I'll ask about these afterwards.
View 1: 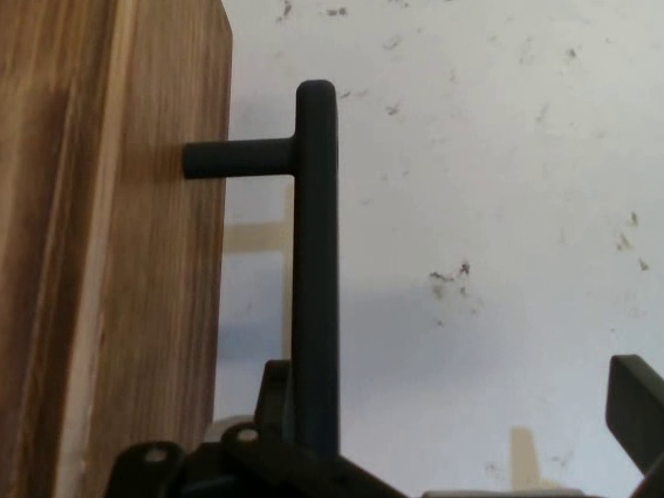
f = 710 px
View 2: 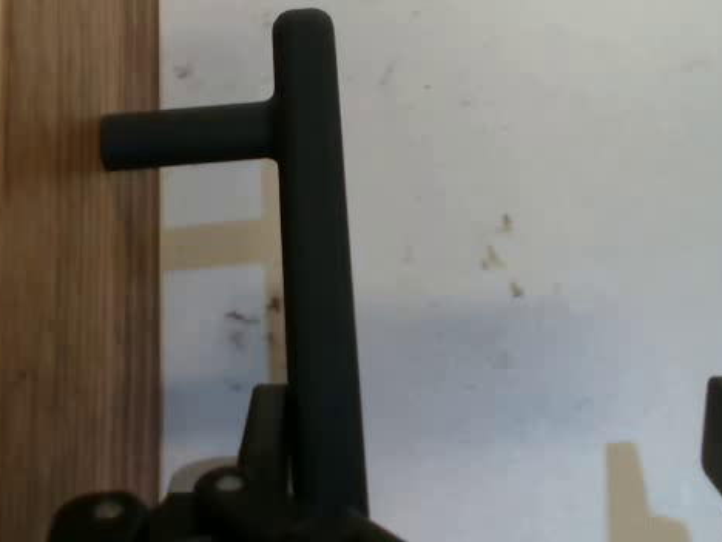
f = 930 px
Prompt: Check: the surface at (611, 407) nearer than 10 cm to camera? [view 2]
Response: No

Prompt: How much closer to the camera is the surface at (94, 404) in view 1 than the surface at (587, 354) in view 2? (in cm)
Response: 8.6 cm

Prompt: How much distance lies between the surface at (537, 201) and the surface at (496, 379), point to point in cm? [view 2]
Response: 5.3 cm

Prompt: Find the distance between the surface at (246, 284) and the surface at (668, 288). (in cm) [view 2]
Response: 11.7 cm

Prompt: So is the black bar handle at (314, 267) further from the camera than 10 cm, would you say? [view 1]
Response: Yes

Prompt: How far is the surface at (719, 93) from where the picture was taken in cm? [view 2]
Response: 27.5 cm

